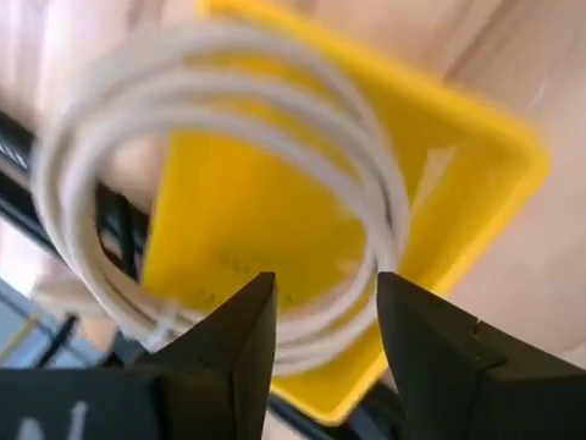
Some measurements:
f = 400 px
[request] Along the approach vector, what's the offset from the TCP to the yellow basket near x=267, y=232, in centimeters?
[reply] Approx. 12.1cm.
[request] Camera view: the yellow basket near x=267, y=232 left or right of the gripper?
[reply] Left.
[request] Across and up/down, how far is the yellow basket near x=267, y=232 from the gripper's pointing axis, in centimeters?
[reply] Left by 2.6cm / down by 3.0cm.
